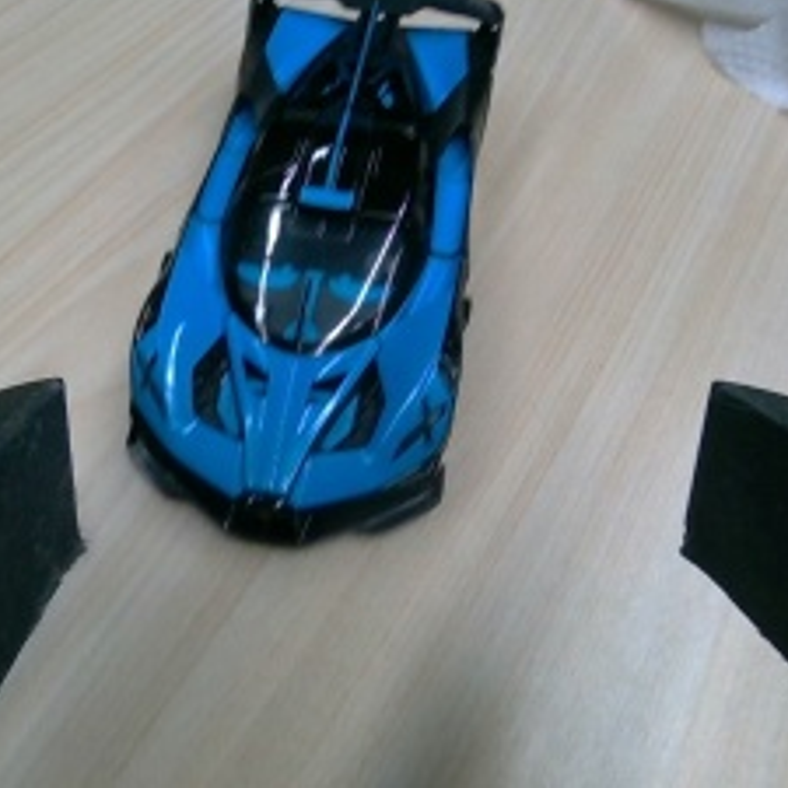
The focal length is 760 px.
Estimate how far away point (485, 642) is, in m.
0.144
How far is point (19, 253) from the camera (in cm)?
19.5
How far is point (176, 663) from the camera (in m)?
0.141
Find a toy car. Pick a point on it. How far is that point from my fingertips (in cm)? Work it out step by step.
Where the fingertips would meet: at (384, 411), depth ~ 11.2 cm
Toy car: at (306, 306), depth ~ 15.6 cm
Ahead = object depth - fingertip depth = 15.6 - 11.2 = 4.4 cm
Right of the fingertips ~ -1.2 cm
Down from the fingertips ~ -1.9 cm
Straight-line distance = sqrt(ahead**2 + right**2 + down**2) = sqrt(4.4**2 + (-1.2)**2 + (-1.9)**2) = 4.9 cm
